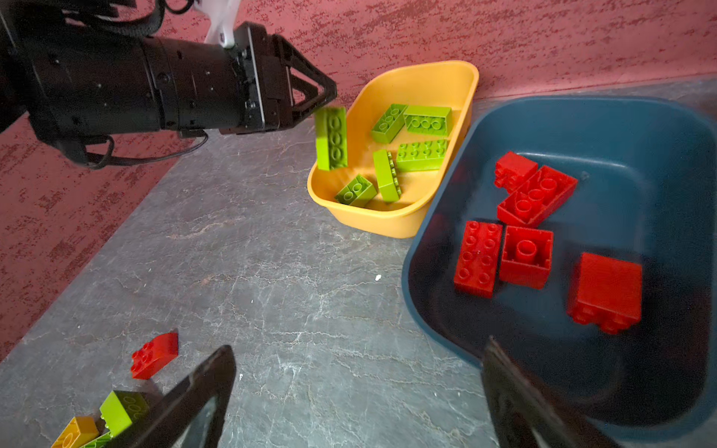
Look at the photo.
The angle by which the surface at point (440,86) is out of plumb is 8 degrees.
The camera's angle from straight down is 40 degrees.
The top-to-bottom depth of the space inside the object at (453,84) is 6.4 centimeters.
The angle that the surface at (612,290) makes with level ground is 2 degrees.
